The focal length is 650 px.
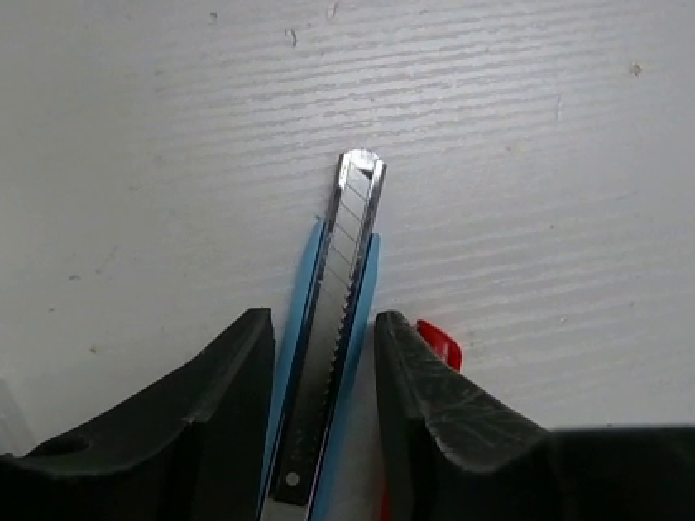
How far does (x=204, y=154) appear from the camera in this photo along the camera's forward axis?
0.151 meters

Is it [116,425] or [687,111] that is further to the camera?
[687,111]

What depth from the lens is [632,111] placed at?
15.8cm

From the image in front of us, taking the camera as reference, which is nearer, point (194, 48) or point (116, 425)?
point (116, 425)

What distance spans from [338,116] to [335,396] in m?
0.066

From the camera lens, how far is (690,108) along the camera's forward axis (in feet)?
0.523

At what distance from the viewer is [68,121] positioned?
14.9cm

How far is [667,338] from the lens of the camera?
0.159 m

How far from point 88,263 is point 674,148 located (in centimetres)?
14.4

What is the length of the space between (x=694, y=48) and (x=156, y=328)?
148mm

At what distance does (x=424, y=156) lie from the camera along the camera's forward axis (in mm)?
155

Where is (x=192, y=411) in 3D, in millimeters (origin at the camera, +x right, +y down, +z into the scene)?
(-21, 20, 88)

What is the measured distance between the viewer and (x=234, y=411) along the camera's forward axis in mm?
103

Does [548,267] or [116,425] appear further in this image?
[548,267]

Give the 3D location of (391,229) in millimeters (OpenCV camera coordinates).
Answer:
(10, -7, 154)

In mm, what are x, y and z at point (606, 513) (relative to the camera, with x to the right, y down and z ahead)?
(13, 13, 32)

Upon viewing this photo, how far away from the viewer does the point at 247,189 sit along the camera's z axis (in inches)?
5.98

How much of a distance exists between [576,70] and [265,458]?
12.0 cm

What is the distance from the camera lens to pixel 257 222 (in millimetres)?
152

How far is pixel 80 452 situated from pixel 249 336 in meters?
0.055

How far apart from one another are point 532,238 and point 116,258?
0.099 meters
